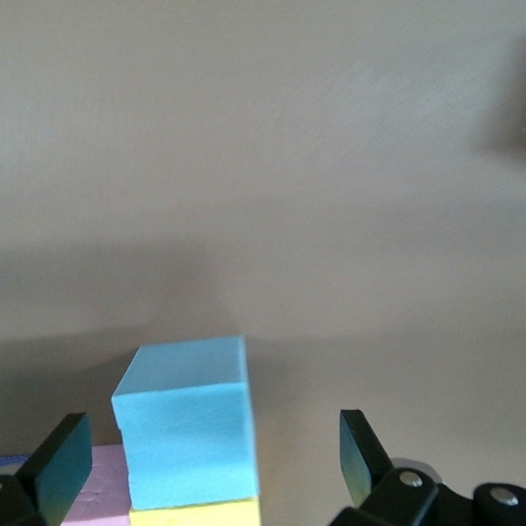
Robot, is the blue block at <181, 399> under 6 cm from your finger tips?
Yes.

